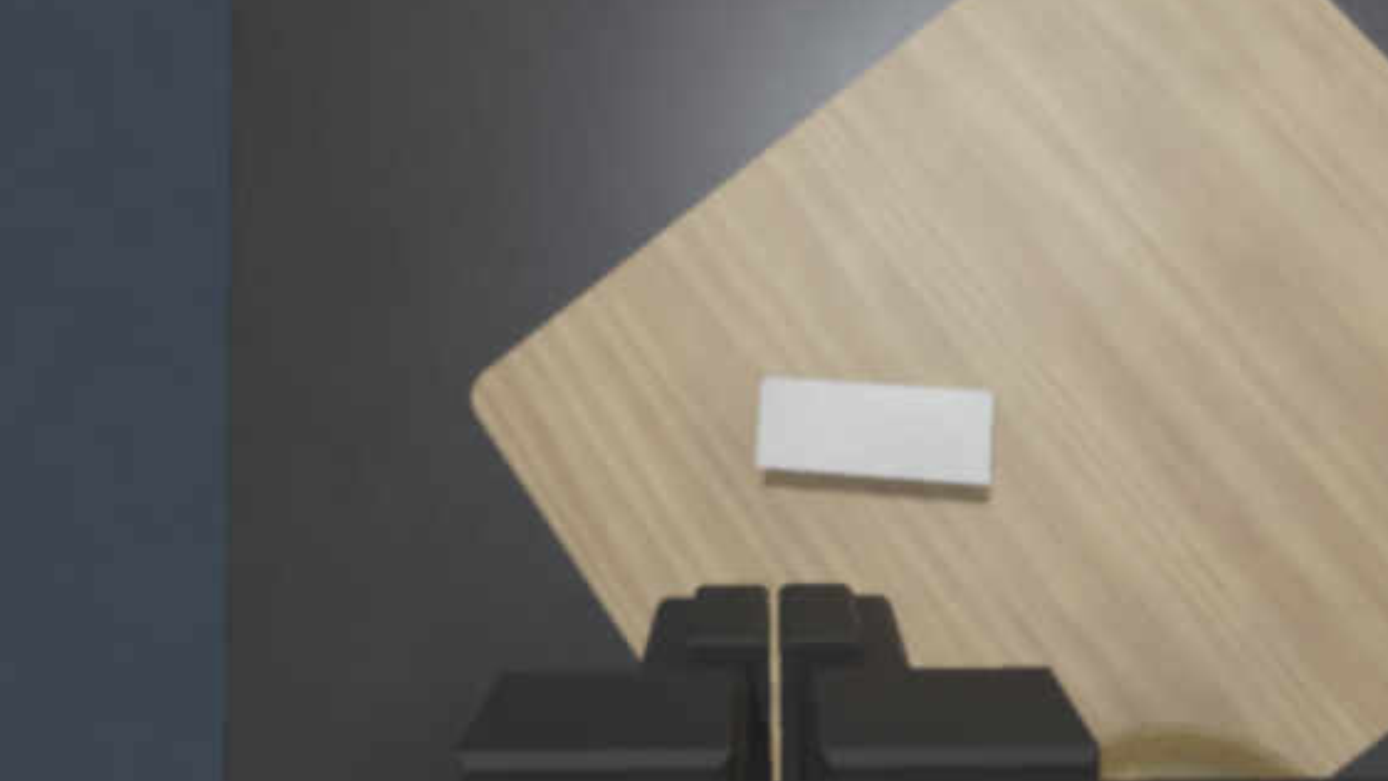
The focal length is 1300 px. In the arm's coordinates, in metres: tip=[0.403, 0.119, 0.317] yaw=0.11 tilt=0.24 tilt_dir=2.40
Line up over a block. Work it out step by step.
Block: at (875, 431)
Going straight down, the gripper lands at: (907, 538)
Gap right in the picture ~ -0.008 m
Gap up in the picture ~ 0.036 m
Picture right, in the arm's axes = (cos(yaw), sin(yaw)) = (cos(0.11), sin(0.11)) = (0.994, 0.110)
Picture up, in the arm's axes = (-sin(yaw), cos(yaw)) = (-0.110, 0.994)
Move = gap right * picture right + gap up * picture up = -0.008 * (0.994, 0.110) + 0.036 * (-0.110, 0.994) = (-0.012, 0.035) m
Target = tip + move = (0.403, 0.119) + (-0.012, 0.035) = (0.391, 0.154) m
Distance to move = sqrt((-0.012)**2 + 0.035**2) = 0.037 m
Lined up before the move (within 0.02 m)? 0.037 >= 0.02, so no
